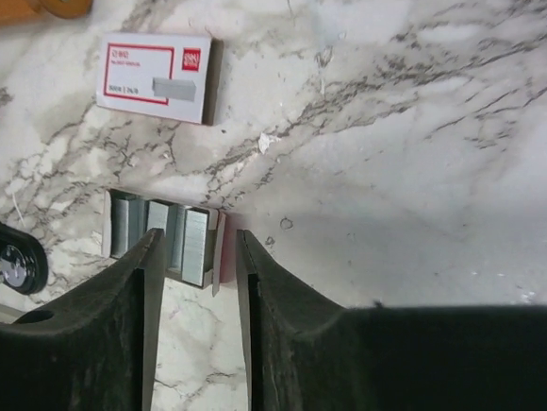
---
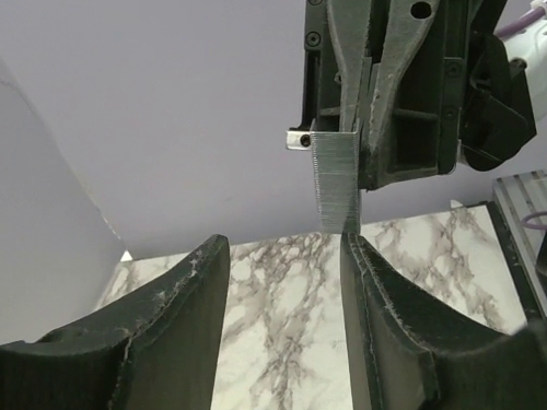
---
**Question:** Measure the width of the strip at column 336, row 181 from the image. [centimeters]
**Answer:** 1.2 cm

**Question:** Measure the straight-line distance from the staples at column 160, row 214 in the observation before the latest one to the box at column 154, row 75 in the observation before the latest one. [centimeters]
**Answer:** 6.8 cm

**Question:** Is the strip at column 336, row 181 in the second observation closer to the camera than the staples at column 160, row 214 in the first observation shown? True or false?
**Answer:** True

